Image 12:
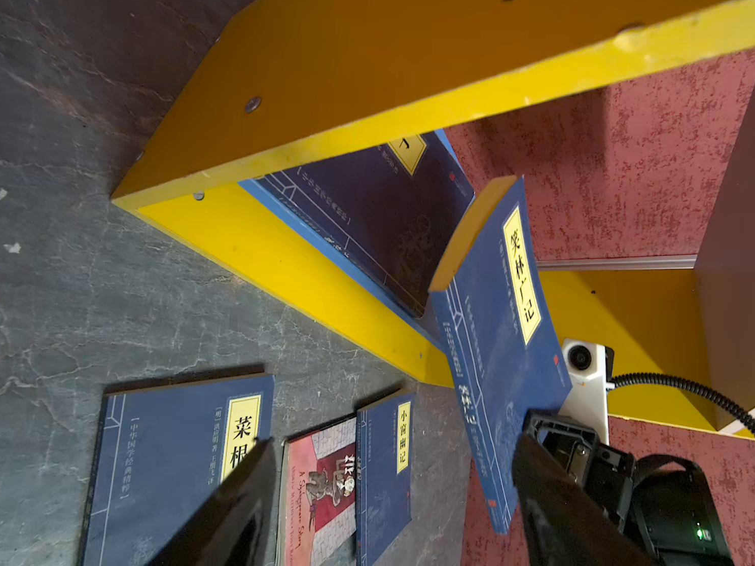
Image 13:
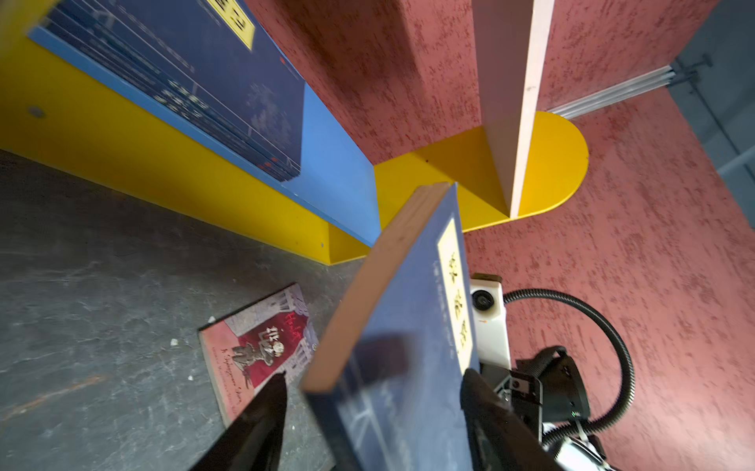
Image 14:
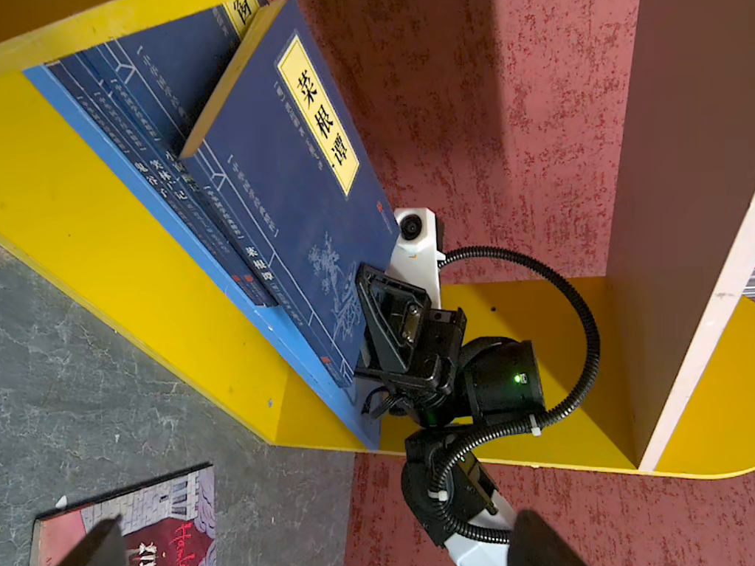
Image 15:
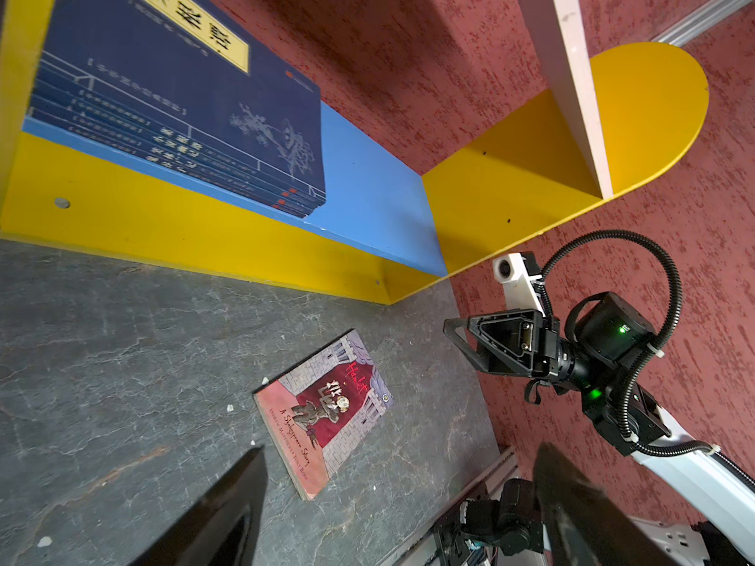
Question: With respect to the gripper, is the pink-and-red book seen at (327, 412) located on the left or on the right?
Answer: left

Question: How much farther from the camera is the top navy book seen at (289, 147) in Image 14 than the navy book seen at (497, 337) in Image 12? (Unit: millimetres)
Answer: 61 mm

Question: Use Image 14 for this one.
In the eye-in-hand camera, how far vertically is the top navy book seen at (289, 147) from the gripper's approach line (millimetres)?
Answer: 16 mm up

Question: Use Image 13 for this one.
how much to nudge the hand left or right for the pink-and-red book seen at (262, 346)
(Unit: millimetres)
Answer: 165 mm left

